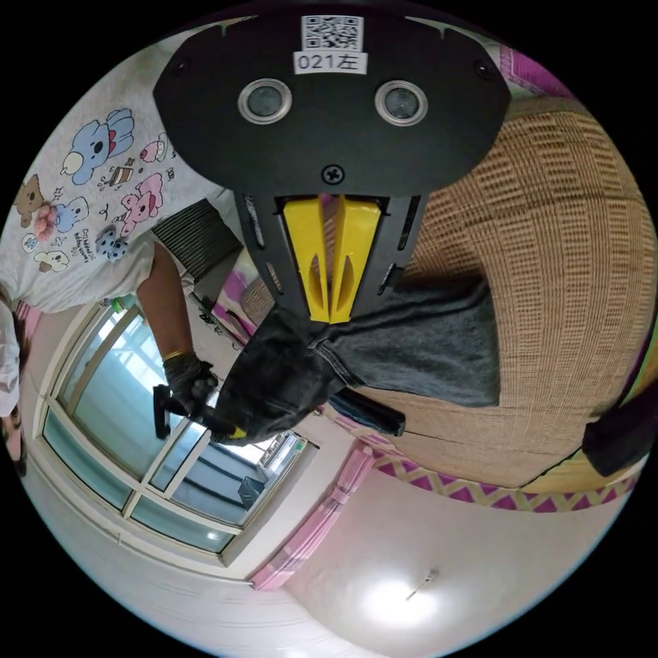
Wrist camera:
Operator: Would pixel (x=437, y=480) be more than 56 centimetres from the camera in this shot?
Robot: Yes.
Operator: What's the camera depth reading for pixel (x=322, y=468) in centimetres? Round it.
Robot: 137 centimetres.
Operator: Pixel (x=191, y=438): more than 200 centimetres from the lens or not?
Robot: No.
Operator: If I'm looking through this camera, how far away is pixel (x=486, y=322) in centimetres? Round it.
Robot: 15 centimetres.
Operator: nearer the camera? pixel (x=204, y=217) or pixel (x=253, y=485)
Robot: Pixel (x=204, y=217).
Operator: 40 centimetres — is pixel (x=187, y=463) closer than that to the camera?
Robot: No.
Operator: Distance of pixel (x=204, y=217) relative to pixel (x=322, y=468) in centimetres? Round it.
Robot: 209 centimetres.
